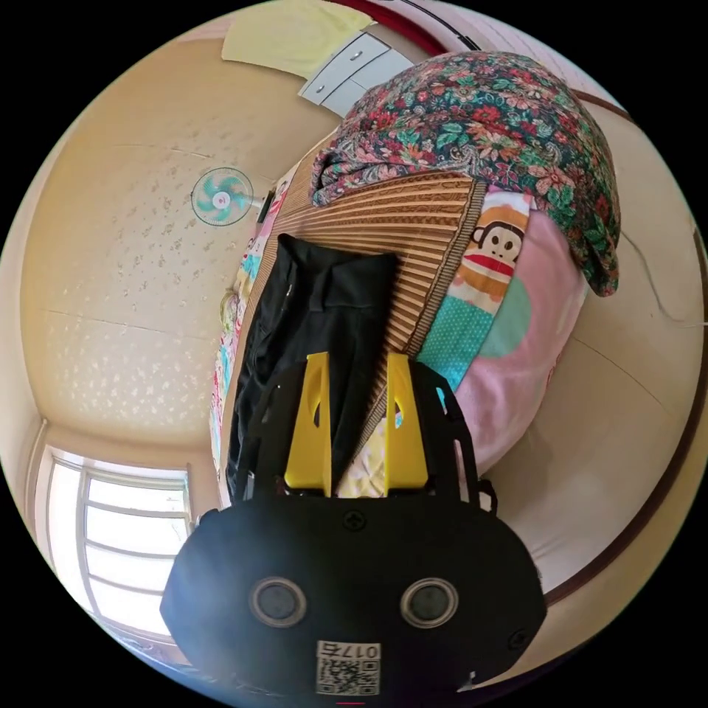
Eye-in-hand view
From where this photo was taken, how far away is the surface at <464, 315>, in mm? 123 millimetres.
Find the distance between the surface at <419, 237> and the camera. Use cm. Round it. 15 centimetres.
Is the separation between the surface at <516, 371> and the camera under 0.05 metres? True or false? False.
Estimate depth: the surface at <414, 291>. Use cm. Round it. 15 centimetres.
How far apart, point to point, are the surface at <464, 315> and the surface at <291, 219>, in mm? 542 millimetres.
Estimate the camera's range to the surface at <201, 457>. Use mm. 1640 millimetres.
